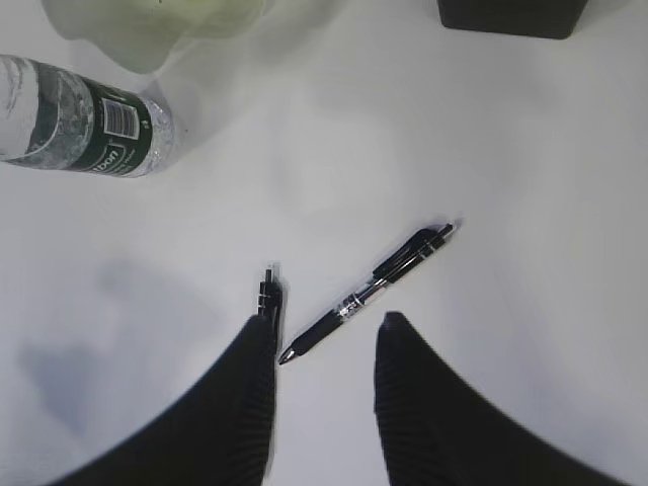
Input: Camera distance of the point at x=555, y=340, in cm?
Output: 29.1
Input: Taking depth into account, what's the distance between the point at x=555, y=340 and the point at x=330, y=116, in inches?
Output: 7.6
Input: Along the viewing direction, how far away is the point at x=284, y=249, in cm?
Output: 34.2
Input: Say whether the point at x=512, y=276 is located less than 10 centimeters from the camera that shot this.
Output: No.
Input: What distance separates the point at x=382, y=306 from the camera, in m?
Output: 0.322
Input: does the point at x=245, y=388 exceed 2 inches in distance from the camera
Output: Yes.
